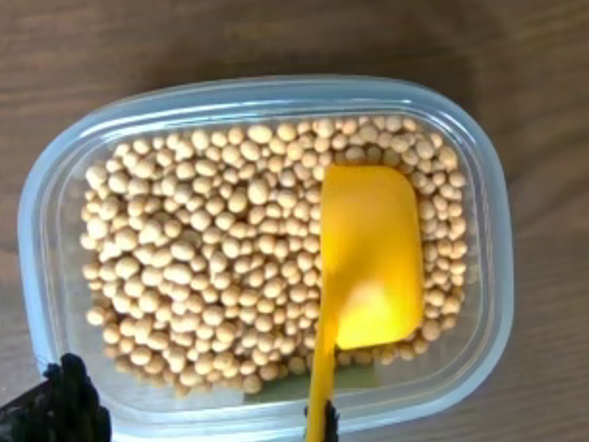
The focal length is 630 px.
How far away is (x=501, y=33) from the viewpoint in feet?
0.887

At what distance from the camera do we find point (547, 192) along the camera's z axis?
28.0cm

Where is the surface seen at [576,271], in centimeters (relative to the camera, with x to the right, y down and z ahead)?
(13.5, 2.5, 28.5)

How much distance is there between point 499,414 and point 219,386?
0.144m

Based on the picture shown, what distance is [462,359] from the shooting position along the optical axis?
221 millimetres

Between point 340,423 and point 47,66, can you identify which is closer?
point 340,423

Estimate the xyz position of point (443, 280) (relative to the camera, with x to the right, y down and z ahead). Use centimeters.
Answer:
(5.6, 2.2, 23.1)

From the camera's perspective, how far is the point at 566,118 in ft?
0.901

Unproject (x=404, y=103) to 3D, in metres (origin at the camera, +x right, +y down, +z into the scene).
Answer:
(0.038, -0.040, 0.211)

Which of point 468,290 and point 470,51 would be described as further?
point 470,51

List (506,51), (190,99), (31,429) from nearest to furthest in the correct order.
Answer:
(31,429), (190,99), (506,51)

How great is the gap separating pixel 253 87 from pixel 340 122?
3.2 centimetres

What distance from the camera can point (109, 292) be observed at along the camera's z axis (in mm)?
236

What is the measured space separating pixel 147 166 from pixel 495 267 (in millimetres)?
127

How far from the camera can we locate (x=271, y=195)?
0.749ft

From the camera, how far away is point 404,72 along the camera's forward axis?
0.275m

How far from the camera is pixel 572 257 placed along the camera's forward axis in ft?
0.931

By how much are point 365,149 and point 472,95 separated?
0.082 meters

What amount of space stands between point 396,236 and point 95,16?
16.6 centimetres

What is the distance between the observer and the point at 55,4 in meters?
0.279

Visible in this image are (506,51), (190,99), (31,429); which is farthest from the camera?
(506,51)

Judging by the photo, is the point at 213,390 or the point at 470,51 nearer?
the point at 213,390

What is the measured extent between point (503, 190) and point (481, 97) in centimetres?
7.9
